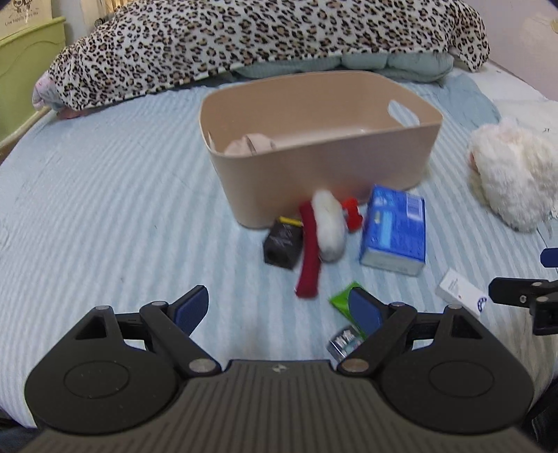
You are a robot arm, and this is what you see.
Taking the point at 349,201 as the reference, how far behind it is the point at 375,118 in depth? Report lengths in cm.
=> about 12.0 centimeters
Camera-to-point at 136,320 range? Report lengths in cm.
=> about 8.5 centimeters
i need the depth for the point at 95,148
Report lengths in cm.
=> about 46.2 centimeters
what depth is the point at 314,291 at
Report lengths in cm.
=> about 23.8 centimeters
i need the depth for the point at 436,217
Report lengths in cm.
=> about 30.2 centimeters
What's the z-distance of the point at 150,133 from the camera? Report lengths in cm.
=> about 47.4 centimeters
The point at 95,148 is how far from the point at 314,291? Report lengths in cm.
=> about 55.5 centimeters
